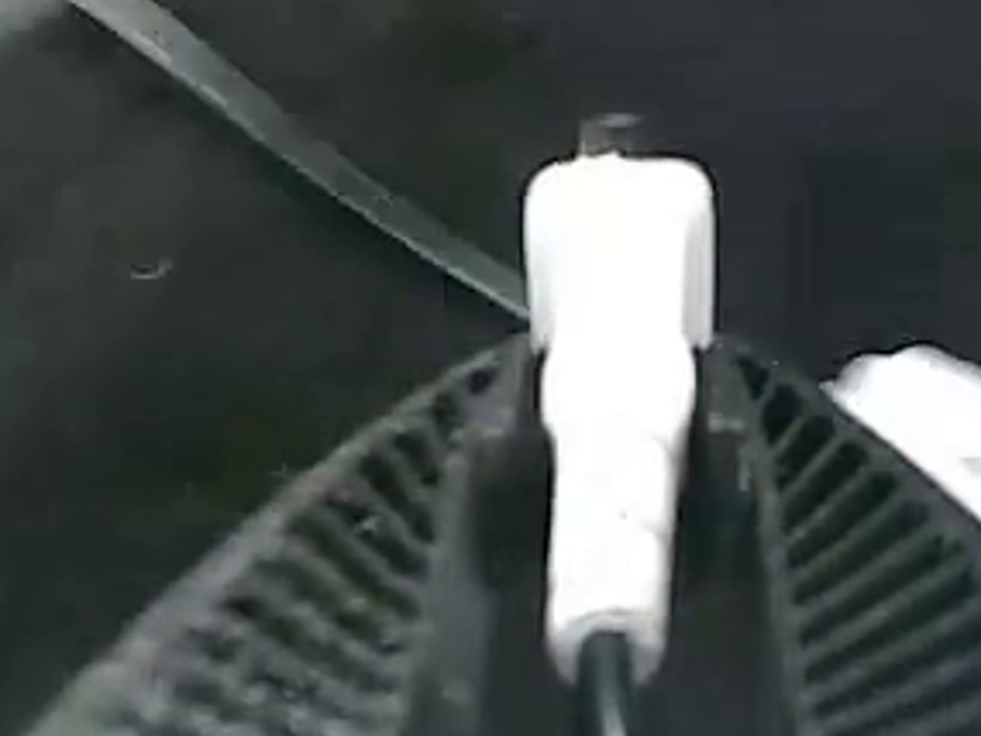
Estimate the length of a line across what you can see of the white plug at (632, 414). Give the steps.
True size ≈ 1.2 cm
Edges: (542, 414), (693, 414)
Size in pixels = 693 - 542 = 151 px
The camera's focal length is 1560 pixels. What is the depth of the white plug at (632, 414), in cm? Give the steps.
Depth = focal length × true size / size in pixels = 1560 × 1.2 / 151 = 12.4 cm
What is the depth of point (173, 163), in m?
0.213
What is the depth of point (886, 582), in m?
0.100
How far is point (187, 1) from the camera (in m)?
0.222
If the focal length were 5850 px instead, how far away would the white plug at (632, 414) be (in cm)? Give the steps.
Depth = focal length × true size / size in pixels = 5850 × 1.2 / 151 = 46.5 cm
